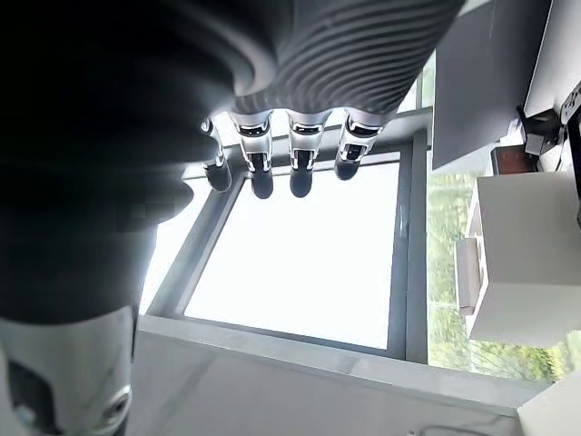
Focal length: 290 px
<question>Please compare pixel <356, 407> and pixel <151, 417> and say which is nearer to the camera.</question>
<answer>Pixel <356, 407>.</answer>
